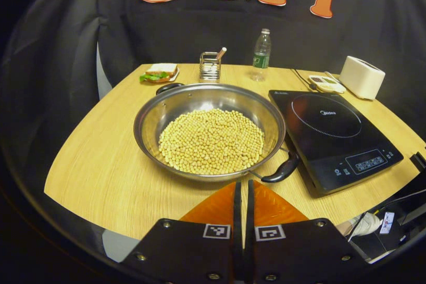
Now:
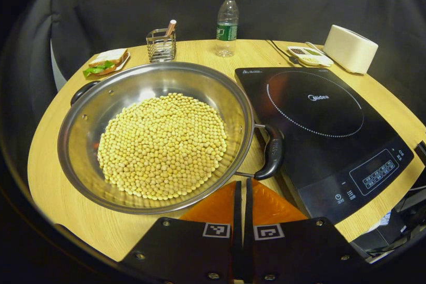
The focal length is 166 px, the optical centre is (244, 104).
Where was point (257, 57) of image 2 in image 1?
[283, 83]
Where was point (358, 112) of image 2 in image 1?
[357, 124]
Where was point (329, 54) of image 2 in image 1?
[343, 83]
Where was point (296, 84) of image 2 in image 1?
[314, 104]
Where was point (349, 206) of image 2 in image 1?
[345, 178]
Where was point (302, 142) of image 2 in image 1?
[314, 137]
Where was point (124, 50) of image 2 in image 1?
[176, 65]
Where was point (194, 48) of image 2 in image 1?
[233, 71]
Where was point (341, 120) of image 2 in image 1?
[343, 127]
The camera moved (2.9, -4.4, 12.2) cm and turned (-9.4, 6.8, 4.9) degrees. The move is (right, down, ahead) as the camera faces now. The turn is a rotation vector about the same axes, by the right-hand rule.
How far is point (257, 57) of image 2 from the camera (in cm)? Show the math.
In image 1: (283, 83)
Lens distortion: too large to triangulate
Estimated depth ≈ 53.2 cm
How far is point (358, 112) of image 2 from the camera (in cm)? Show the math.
In image 1: (357, 124)
Lens distortion: too large to triangulate
Estimated depth ≈ 27.0 cm
